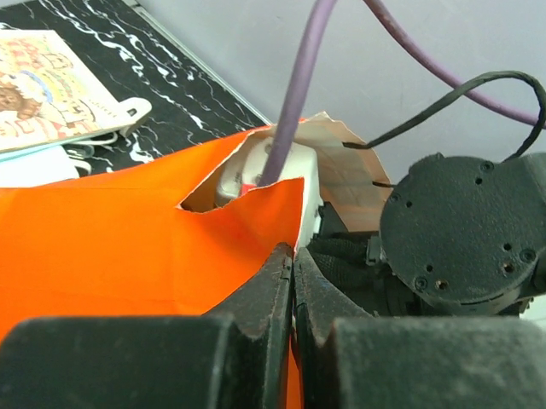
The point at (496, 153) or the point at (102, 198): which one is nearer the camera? The nearer one is the point at (102, 198).
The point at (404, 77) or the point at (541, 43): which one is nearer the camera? The nearer one is the point at (541, 43).
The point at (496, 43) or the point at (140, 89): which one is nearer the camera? The nearer one is the point at (496, 43).
